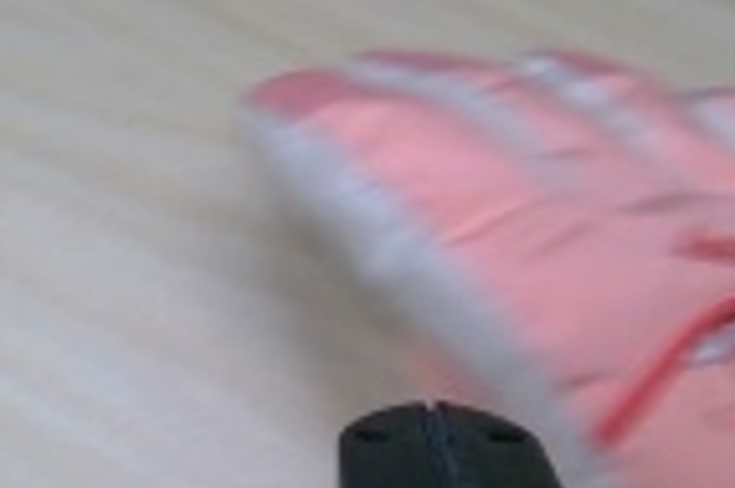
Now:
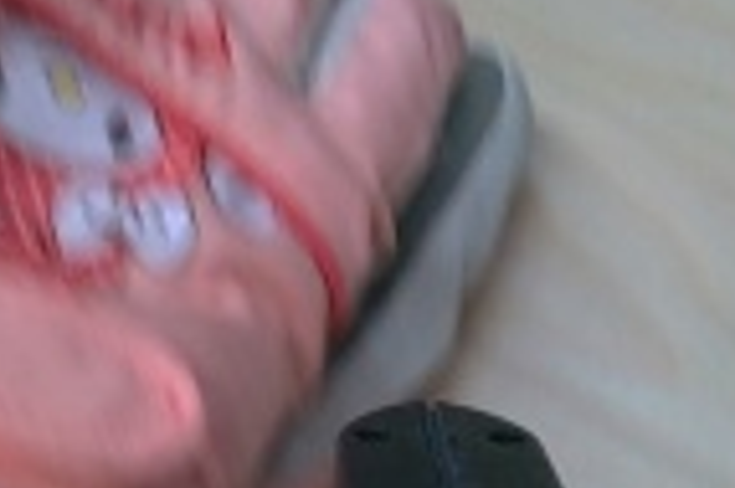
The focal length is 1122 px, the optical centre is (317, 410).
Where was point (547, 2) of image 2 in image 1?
out of view
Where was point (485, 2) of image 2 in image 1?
out of view
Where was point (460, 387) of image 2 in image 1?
out of view
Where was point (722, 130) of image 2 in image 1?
out of view
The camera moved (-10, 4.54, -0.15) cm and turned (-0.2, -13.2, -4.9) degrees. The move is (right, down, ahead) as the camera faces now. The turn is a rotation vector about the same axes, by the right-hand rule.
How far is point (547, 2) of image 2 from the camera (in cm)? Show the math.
Match in image 1: out of view, so can't triangulate
Estimated depth ≈ 25.3 cm
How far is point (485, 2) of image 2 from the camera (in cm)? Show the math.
Match in image 1: out of view, so can't triangulate
Estimated depth ≈ 25.5 cm
